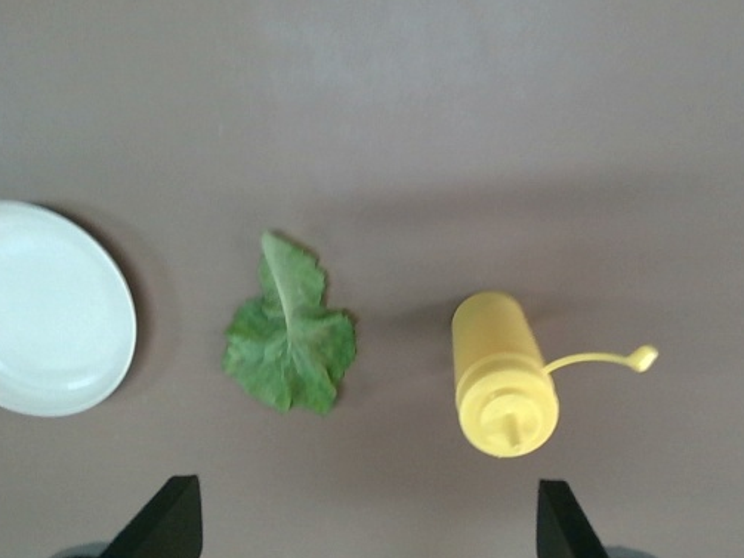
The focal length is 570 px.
> A shout from the camera bounces off each object. Which of the yellow squeeze bottle at 506,400 or the leaf sends its echo back slower?
[a] the leaf
[b] the yellow squeeze bottle
[a] the leaf
> If the picture stays fixed, which way must the frame move to put the yellow squeeze bottle at 506,400 in the centre, right or left?
[a] right
[b] left
[a] right
> A person stands across from the camera looking straight at it. To that person, is the leaf on the left or right side of the yellow squeeze bottle at 506,400?
[a] right
[b] left
[a] right
> If a grayscale depth render shows close things white and distant things black, which would be blacker, the yellow squeeze bottle at 506,400 or the leaf?
[a] the yellow squeeze bottle
[b] the leaf
[b] the leaf
